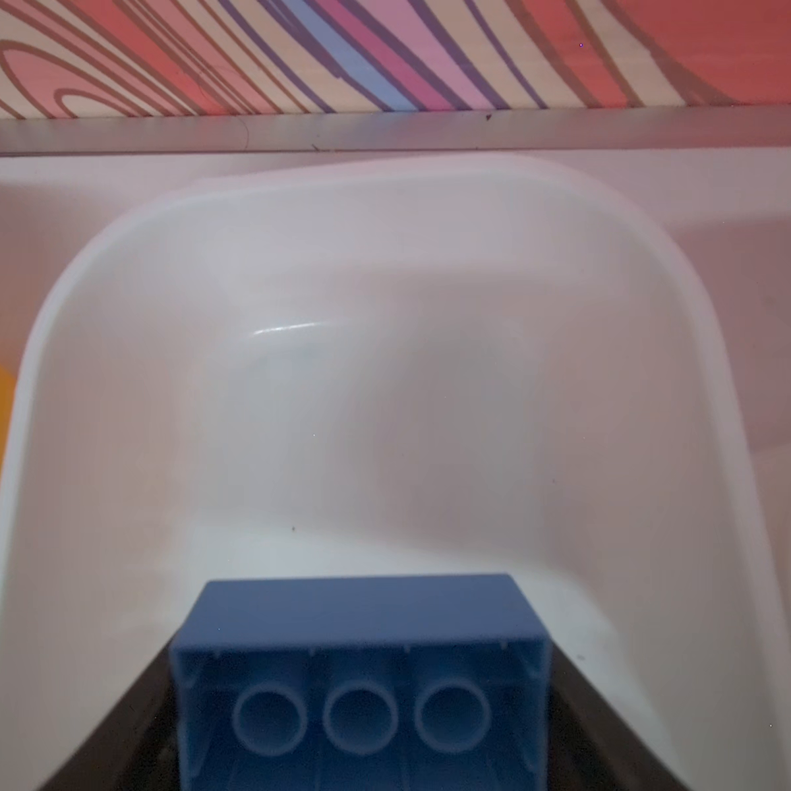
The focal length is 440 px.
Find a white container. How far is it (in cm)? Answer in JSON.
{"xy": [386, 366], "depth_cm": 16.5}
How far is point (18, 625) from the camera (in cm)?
10.4
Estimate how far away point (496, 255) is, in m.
0.132
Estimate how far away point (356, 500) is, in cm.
15.6
